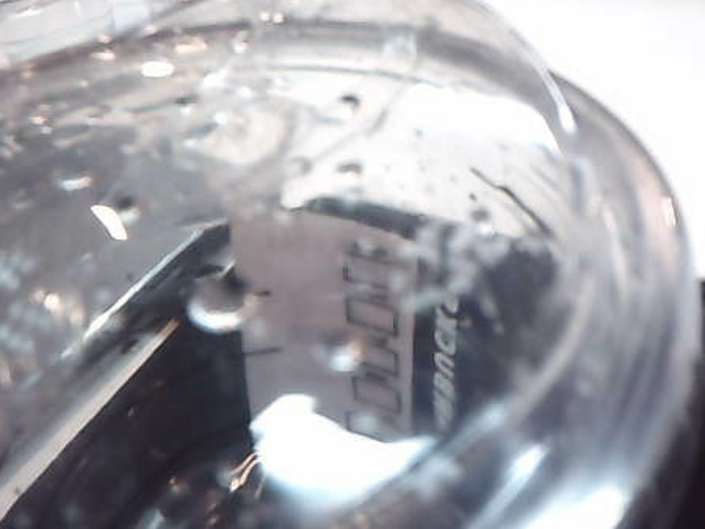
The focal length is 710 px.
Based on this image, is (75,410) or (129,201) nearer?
(75,410)

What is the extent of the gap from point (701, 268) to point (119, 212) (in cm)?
20.3

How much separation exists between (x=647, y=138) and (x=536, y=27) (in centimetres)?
12.4

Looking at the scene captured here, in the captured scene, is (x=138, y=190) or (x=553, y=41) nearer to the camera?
(x=138, y=190)

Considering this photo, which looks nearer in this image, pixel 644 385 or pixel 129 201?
pixel 644 385

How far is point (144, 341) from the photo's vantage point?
223 millimetres

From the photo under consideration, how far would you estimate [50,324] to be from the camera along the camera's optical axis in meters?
0.227

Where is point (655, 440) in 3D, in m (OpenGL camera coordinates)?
(0.078, -0.046, -0.187)

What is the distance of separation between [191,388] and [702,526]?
5.40 inches

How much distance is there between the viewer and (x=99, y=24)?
41.0 centimetres

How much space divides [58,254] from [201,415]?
0.090m

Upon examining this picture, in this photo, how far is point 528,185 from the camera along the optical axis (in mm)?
276

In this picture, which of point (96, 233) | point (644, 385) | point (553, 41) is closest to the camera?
point (644, 385)

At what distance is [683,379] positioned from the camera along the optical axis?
202 millimetres

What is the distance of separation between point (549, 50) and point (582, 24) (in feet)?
0.115

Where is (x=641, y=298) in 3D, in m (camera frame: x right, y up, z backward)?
(0.091, -0.011, -0.229)

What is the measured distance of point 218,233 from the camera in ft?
0.842

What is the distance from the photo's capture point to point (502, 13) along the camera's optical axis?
408mm

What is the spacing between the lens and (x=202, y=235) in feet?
0.839

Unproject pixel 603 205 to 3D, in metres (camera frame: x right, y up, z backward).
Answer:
(0.092, 0.021, -0.265)

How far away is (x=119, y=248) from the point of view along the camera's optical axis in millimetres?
252

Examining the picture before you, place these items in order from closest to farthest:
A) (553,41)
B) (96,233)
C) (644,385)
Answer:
(644,385), (96,233), (553,41)

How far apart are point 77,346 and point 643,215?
0.199 metres
